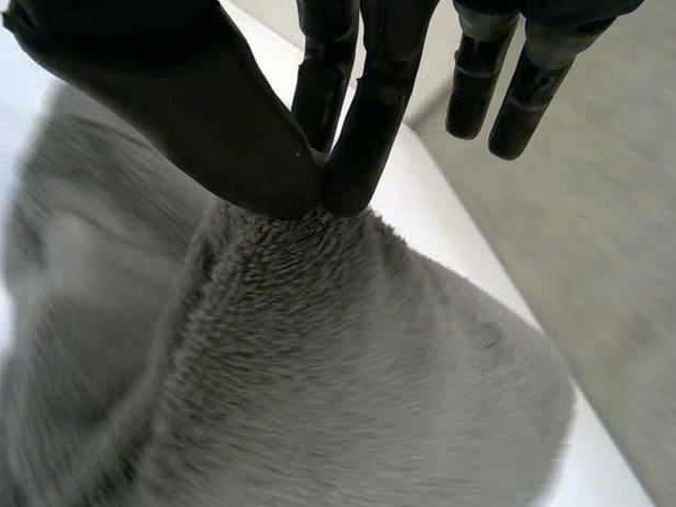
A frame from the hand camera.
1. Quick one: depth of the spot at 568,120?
About 702mm.
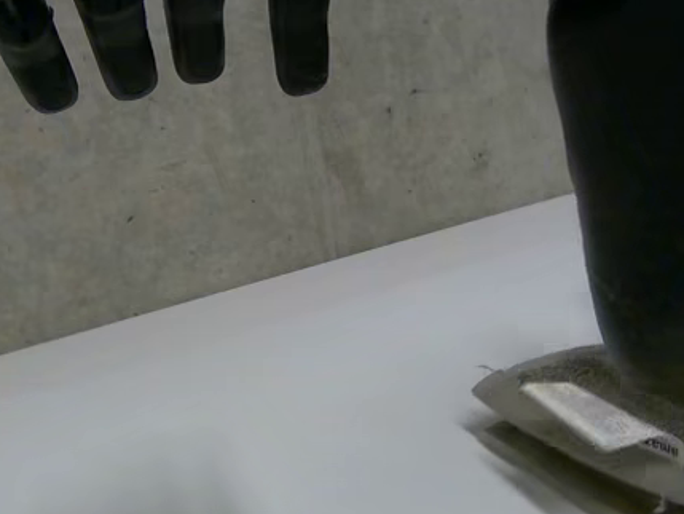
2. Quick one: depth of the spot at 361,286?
About 599mm.
